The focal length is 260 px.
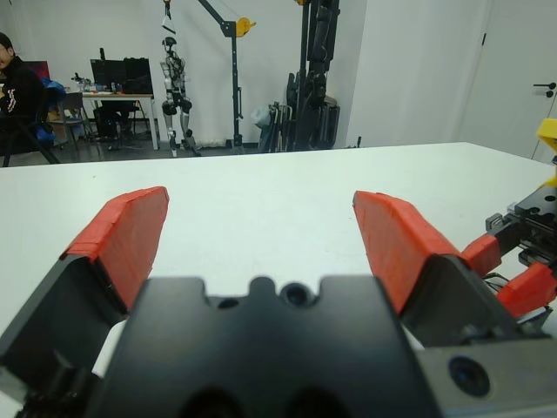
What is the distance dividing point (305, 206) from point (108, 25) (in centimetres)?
411.8

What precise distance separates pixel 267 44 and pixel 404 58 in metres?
1.504

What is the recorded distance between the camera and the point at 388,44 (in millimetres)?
2424

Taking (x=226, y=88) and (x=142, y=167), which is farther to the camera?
(x=226, y=88)

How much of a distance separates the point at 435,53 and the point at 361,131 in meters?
0.953

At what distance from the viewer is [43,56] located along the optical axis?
10.541 ft

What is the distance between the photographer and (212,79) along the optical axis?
10.377 ft

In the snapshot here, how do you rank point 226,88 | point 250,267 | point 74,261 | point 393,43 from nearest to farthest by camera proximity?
point 74,261 < point 250,267 < point 393,43 < point 226,88

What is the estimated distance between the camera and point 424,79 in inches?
101.87

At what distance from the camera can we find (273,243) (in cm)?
32.9

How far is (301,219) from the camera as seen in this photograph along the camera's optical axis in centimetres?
38.9

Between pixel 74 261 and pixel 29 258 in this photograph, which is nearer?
pixel 74 261

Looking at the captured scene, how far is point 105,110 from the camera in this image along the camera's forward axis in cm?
326.5

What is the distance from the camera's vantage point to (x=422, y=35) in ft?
7.877

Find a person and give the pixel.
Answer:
(13, 78)

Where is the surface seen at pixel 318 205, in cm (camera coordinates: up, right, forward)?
(2.2, 9.3, 43.5)

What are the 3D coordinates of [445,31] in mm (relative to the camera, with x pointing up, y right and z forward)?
(1756, 1718, 2399)

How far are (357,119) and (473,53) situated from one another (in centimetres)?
125.9
